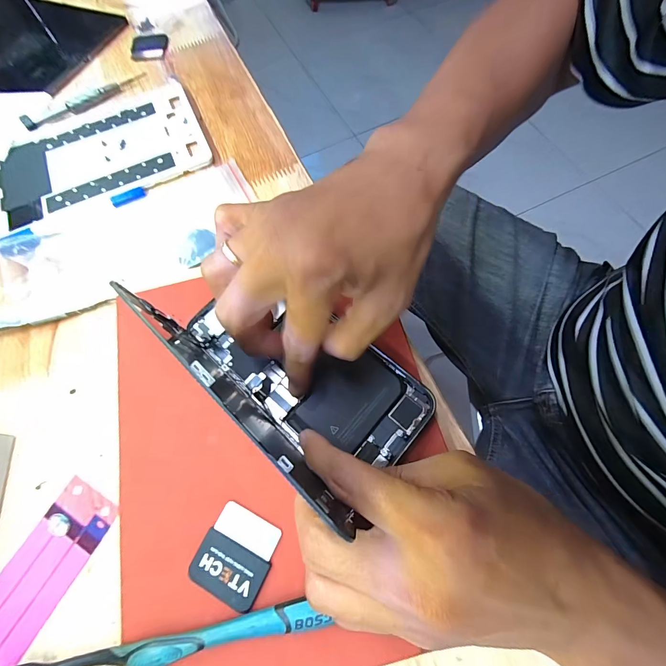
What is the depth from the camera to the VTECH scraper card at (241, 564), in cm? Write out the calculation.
Edges: (262, 517), (214, 597)
Physical span across the view ≈ 5.1 cm
Span in pixels = sqrt((262 - 214)^2 + (597 - 517)^2) = 93 px
Focal length ≈ 340 px
Depth = focal length * physical span / span in pixels = 340 * 5.1 / 93 = 18.6 cm
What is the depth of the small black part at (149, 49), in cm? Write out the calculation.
Edges: (130, 47), (168, 47)
Physical span across the view ≈ 4.2 cm
Span in pixels = 168 - 130 = 38 px
Depth = focal length * physical span / span in pixels = 340 * 4.2 / 38 = 37.6 cm
